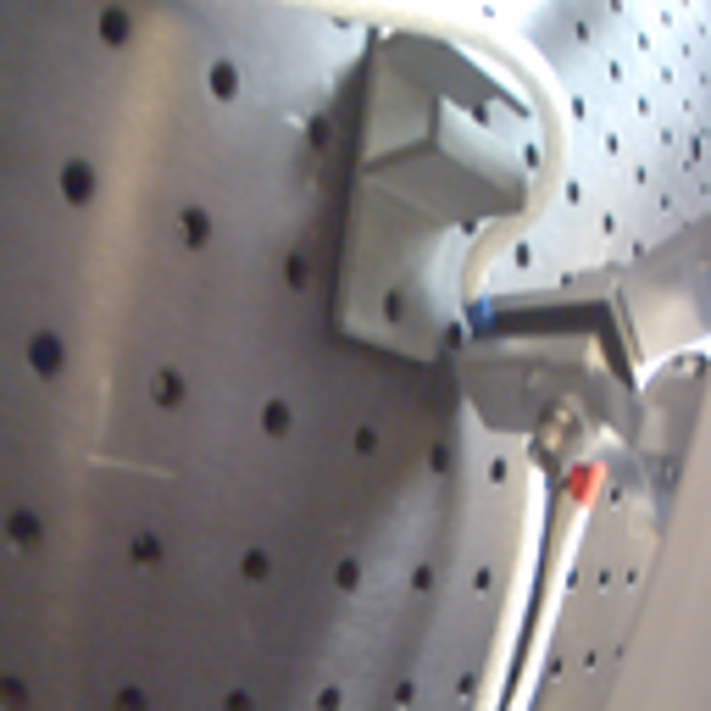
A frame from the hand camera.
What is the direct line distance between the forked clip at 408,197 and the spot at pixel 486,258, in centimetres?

It's about 2.4 centimetres.

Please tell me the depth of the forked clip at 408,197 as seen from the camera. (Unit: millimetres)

About 137 millimetres.

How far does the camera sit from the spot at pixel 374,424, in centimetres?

The depth is 14.0 centimetres.

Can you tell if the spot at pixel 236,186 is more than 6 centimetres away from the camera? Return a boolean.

True

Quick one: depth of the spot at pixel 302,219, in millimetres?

127 millimetres from the camera.

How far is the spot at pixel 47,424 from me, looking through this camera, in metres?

About 0.096 metres from the camera.

